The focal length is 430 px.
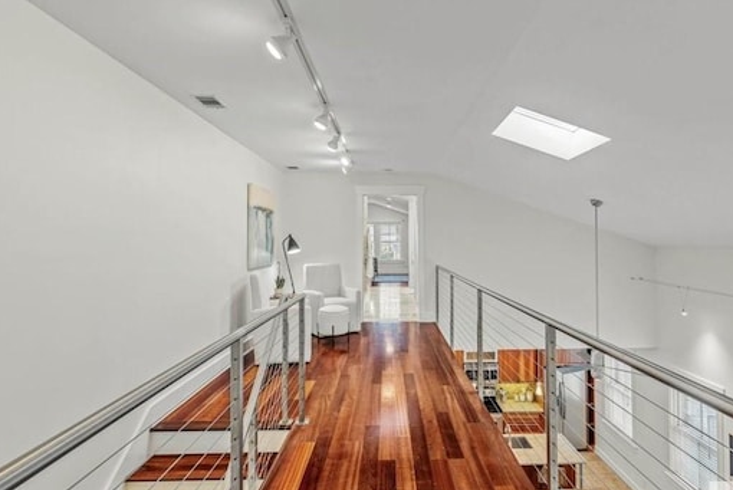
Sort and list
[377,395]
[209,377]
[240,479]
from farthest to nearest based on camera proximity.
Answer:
[209,377] > [377,395] > [240,479]

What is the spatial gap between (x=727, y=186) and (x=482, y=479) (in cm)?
271

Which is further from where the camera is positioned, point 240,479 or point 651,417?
point 651,417

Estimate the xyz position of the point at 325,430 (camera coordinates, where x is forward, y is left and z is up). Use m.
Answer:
(2.97, 0.27, -1.25)

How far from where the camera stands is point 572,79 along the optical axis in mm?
2429

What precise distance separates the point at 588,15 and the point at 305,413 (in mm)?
3022

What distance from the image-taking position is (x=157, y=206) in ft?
10.8

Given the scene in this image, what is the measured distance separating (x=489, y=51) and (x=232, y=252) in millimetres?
3418

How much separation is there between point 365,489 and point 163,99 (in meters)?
2.98

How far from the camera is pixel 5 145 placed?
2009 mm

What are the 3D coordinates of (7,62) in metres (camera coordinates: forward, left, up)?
(2.01, 1.58, 0.81)

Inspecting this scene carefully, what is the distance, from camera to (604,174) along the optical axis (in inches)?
151

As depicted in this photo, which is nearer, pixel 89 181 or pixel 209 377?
pixel 89 181

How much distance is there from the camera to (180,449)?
138 inches

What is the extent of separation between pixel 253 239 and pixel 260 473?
2971 mm

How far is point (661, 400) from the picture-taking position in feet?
21.6

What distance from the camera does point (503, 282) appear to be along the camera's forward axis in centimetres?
667

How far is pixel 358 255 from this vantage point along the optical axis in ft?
22.0

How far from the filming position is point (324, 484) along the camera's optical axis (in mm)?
2302

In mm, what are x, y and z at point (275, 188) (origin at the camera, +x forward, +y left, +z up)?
(6270, 1289, 808)

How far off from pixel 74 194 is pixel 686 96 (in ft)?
10.8

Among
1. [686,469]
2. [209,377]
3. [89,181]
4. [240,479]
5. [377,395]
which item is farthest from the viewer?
[686,469]

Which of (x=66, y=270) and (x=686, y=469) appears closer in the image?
(x=66, y=270)
